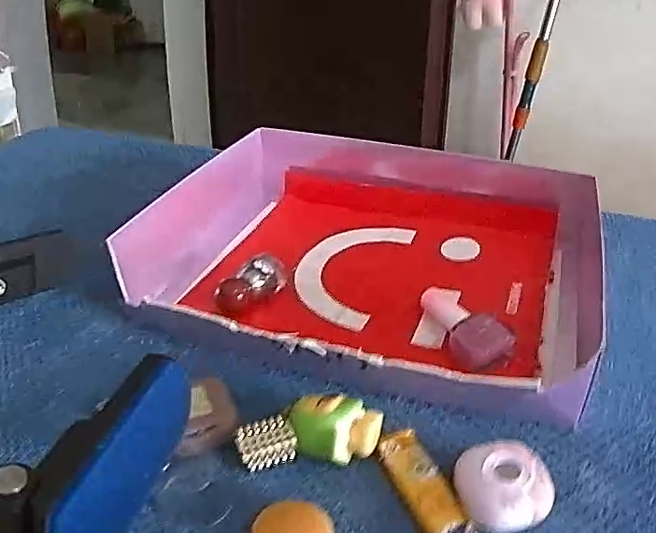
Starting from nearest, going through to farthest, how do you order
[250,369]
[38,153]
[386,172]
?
[250,369]
[386,172]
[38,153]

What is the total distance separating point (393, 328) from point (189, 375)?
144 millimetres

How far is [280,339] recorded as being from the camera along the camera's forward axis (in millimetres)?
337

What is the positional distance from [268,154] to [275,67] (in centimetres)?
90.7

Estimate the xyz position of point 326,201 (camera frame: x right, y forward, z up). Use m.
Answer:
(-0.002, 0.538, 0.061)

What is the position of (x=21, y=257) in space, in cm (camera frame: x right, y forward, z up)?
(-10.0, 16.6, 0.0)

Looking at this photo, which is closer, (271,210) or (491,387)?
(491,387)

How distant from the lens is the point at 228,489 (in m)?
0.29

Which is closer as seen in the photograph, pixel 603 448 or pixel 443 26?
pixel 603 448

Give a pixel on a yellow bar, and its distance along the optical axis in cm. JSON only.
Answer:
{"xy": [423, 491], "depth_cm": 27.6}

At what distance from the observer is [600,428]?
309 mm

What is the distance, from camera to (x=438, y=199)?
496 millimetres

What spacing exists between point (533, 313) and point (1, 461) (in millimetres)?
375

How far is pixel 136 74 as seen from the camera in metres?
3.67

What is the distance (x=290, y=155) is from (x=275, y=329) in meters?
0.20

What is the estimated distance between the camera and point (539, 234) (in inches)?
18.49

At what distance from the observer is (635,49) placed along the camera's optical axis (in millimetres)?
1133

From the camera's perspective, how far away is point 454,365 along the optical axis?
364mm
